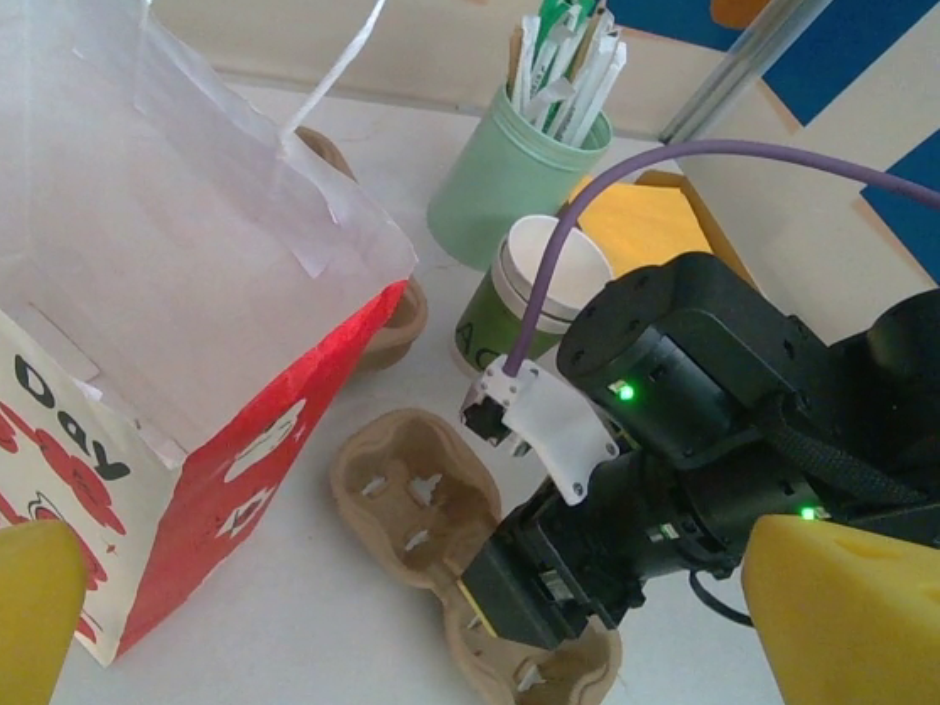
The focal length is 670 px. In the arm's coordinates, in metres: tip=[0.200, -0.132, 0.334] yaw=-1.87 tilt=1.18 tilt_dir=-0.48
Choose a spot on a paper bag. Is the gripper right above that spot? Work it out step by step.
Paper bag: at (113, 240)
Where the gripper would land: below the image
Error right in the image ≈ -0.083 m
Error up in the image ≈ 0.213 m
Image right, in the arm's axes = (cos(yaw), sin(yaw)) = (cos(-1.87), sin(-1.87)) = (-0.295, -0.956)
Image up, in the arm's axes = (-sin(yaw), cos(yaw)) = (0.956, -0.295)
Move = error right × image right + error up × image up = -0.083 × (-0.295, -0.956) + 0.213 × (0.956, -0.295) = (0.228, 0.017) m
Goal = tip + move = (0.200, -0.132) + (0.228, 0.017) = (0.428, -0.115) m
Length of the move = √(0.228² + 0.017²) = 0.229 m
Lined up (within 0.02 m)? 0.229 ≥ 0.02, so no
